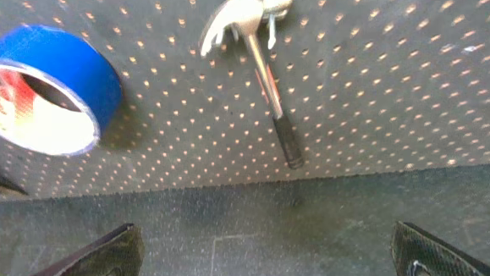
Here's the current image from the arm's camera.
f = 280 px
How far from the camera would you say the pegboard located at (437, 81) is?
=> 249mm.
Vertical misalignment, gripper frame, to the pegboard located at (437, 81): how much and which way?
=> 4mm up.
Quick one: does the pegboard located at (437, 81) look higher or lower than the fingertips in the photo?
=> Higher.
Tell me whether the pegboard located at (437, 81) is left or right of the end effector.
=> Right.
